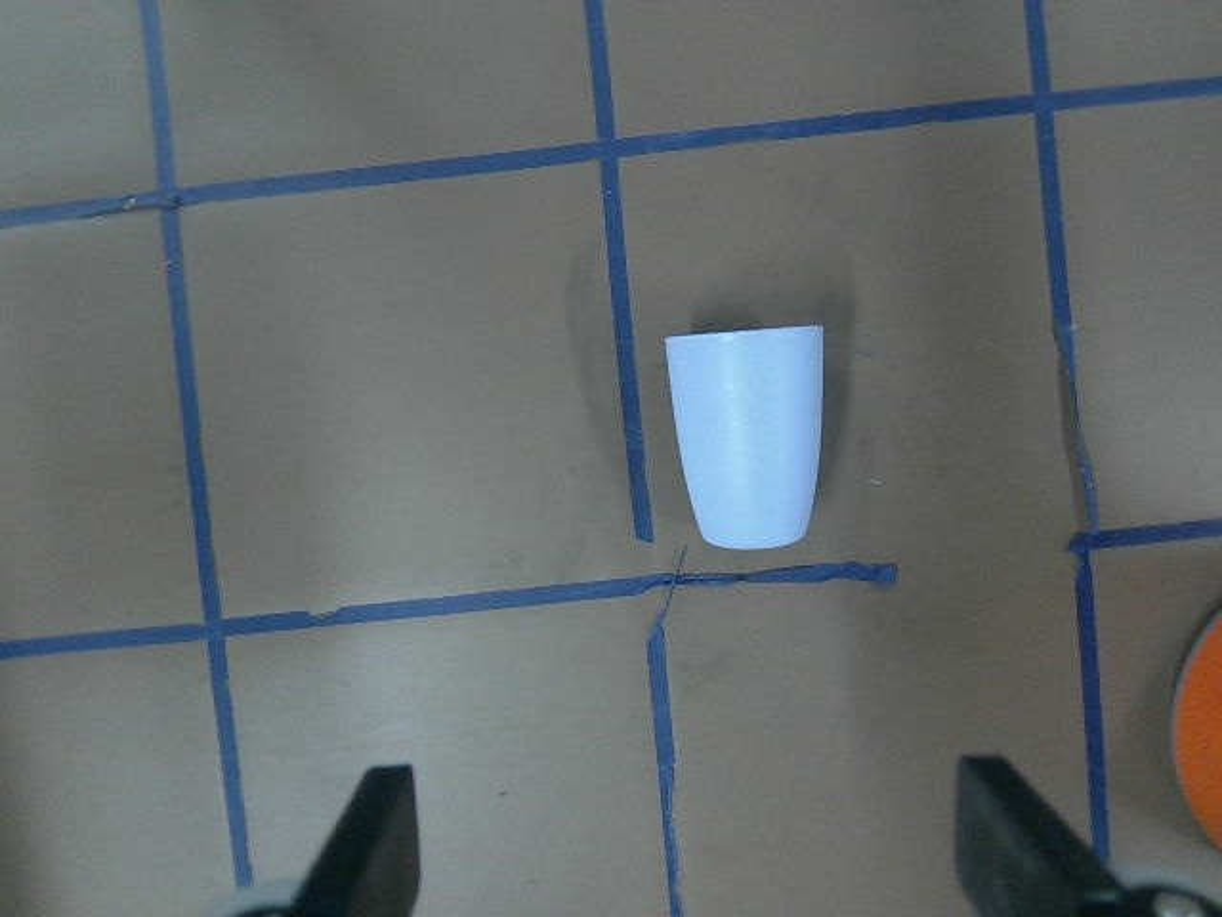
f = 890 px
the plastic cup major axis length ... 11 cm
the plastic cup width estimate ... 7 cm
